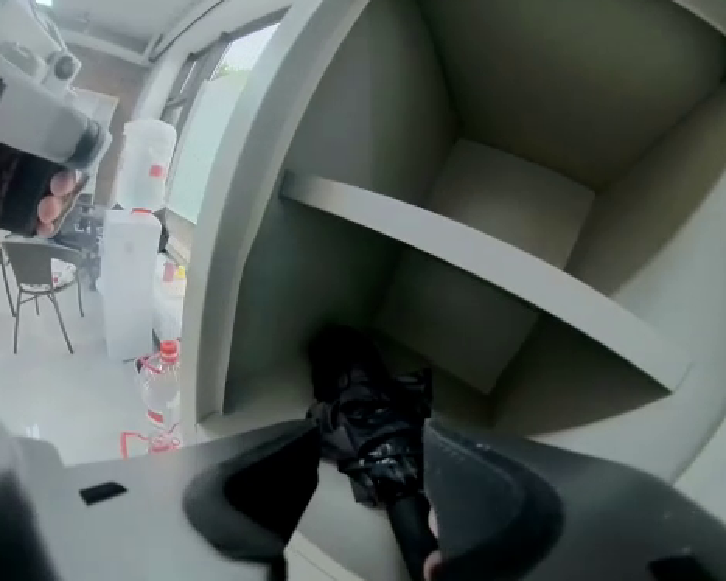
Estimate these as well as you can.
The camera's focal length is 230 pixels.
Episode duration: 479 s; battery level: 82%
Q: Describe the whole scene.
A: A gripper reaches toward a dark, crumpled item in the lower part of a pale open cabinet, while the space above it is empty. To the left is a bright room with a window, a chair and some plastic containers. Part of a hand holding another device shows at the upper left.
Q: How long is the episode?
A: The episode lasts 479 s.
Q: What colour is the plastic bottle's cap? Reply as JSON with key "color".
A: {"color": "red"}
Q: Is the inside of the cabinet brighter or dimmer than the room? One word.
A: Dimmer
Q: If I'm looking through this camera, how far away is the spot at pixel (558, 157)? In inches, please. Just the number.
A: 11.6
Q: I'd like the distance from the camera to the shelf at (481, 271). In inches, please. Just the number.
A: 4.1
